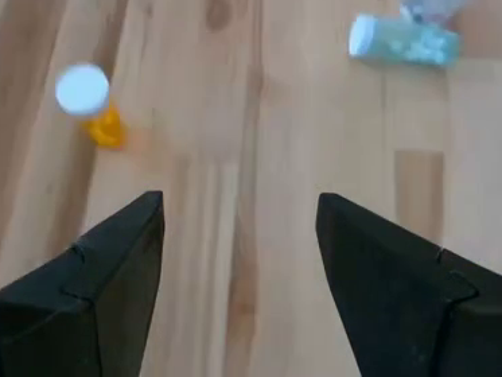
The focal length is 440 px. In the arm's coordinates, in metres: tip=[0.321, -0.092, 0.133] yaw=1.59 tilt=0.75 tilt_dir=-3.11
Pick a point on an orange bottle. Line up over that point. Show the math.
Orange bottle: at (85, 101)
Where the gripper would land: (231, 273)
Offset right in the image ~ -0.072 m
Offset up in the image ~ 0.074 m
Image right, in the arm's axes = (cos(yaw), sin(yaw)) = (cos(1.59), sin(1.59)) = (-0.019, 1.000)
Image up, in the arm's axes = (-sin(yaw), cos(yaw)) = (-1.000, -0.019)
Move = offset right * image right + offset up * image up = -0.072 * (-0.019, 1.000) + 0.074 * (-1.000, -0.019) = (-0.073, -0.073) m
New position = tip + move = (0.321, -0.092) + (-0.073, -0.073) = (0.248, -0.165) m
Length of the move = sqrt((-0.073)**2 + (-0.073)**2) = 0.103 m
Lined up before the move (within 0.02 m)? 0.103 >= 0.02, so no
